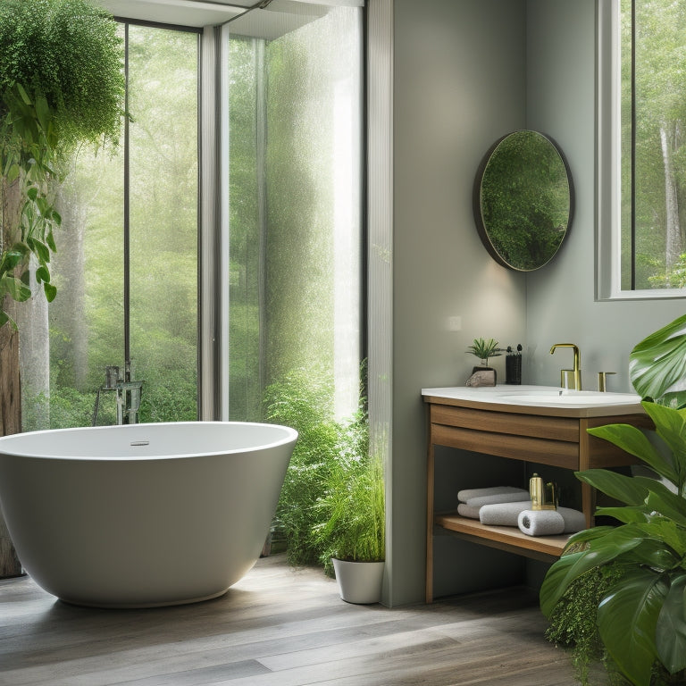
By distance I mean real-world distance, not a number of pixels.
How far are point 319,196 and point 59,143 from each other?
1228mm

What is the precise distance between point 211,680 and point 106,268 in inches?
93.3

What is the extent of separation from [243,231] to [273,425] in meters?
1.03

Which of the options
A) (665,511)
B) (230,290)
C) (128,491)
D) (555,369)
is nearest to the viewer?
(665,511)

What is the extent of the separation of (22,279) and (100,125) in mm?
691

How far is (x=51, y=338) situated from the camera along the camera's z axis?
4305 mm

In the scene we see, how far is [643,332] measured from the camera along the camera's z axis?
3.36m

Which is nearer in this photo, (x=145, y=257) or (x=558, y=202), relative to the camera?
(x=558, y=202)

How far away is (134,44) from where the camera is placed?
451cm

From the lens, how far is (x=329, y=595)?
3721 mm

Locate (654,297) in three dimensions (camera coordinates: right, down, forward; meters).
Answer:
(1.15, -0.17, 3.31)

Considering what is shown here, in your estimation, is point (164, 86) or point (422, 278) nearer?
point (422, 278)

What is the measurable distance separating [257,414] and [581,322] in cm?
166

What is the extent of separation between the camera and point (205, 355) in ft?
15.1

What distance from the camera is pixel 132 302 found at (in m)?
4.55

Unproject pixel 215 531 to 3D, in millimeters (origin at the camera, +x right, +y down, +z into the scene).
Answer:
(-483, 716, 3393)

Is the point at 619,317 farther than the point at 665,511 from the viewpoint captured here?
Yes

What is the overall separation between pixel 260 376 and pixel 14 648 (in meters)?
1.79

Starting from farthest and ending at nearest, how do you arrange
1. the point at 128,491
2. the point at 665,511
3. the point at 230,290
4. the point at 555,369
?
the point at 230,290 → the point at 555,369 → the point at 128,491 → the point at 665,511

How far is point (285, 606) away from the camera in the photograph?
3549 millimetres

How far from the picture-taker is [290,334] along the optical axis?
437cm

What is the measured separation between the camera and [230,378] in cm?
454

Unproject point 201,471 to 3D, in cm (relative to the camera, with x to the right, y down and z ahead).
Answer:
(-52, 47, 330)
